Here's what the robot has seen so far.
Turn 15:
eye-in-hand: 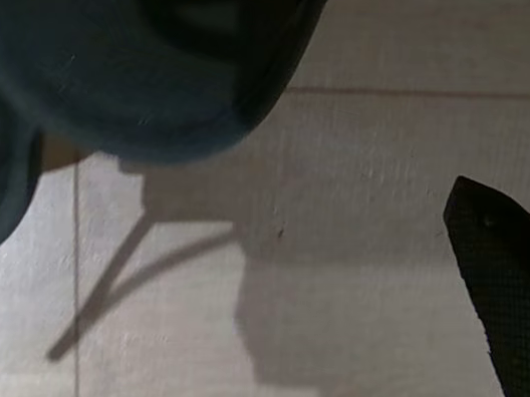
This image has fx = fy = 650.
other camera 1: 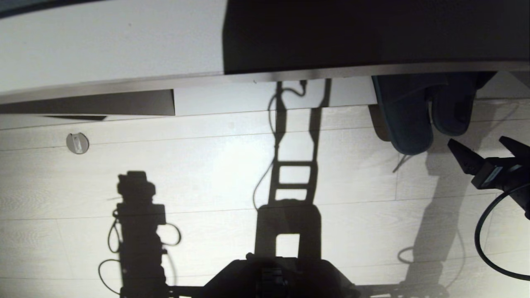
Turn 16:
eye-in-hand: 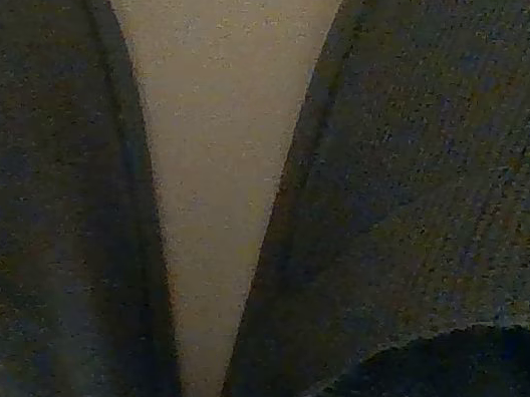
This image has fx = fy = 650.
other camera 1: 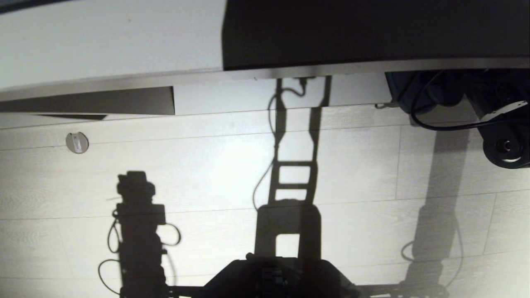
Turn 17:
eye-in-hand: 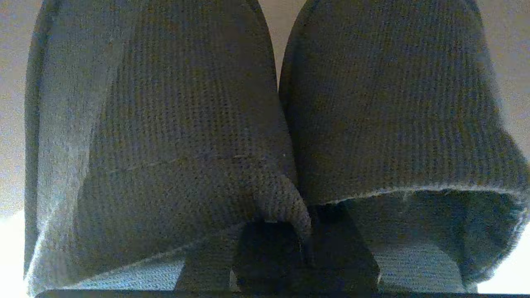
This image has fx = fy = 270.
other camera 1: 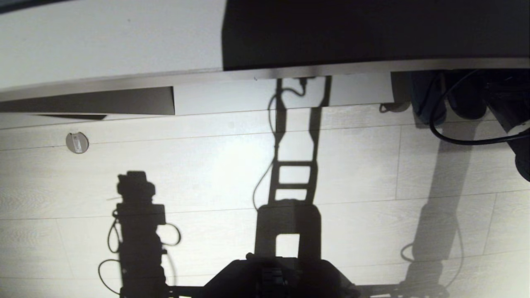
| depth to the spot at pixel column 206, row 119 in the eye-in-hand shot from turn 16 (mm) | 126 |
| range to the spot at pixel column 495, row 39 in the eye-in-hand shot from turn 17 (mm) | 173 |
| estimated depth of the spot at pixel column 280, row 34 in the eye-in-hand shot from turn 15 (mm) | 145 |
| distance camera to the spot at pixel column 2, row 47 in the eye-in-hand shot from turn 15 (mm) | 133 |
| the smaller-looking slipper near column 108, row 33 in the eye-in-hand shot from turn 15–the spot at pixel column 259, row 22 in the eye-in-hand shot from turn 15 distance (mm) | 33 |
